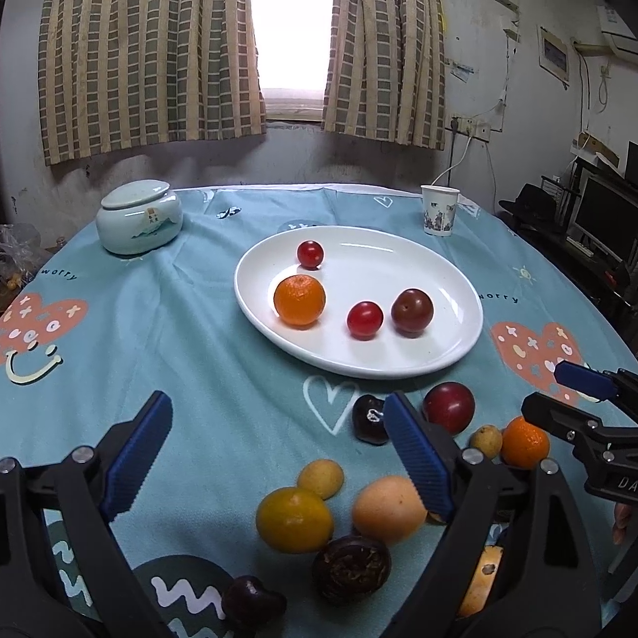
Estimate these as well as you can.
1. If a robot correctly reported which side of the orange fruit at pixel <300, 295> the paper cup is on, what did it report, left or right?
Right.
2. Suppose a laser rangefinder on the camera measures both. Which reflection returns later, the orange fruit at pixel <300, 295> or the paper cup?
The paper cup.
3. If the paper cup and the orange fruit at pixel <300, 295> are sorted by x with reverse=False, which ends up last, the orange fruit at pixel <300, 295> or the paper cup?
The paper cup.
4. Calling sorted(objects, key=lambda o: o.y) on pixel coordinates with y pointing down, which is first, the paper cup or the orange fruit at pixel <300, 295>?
The paper cup.
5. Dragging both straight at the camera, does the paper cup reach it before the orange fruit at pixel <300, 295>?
No.
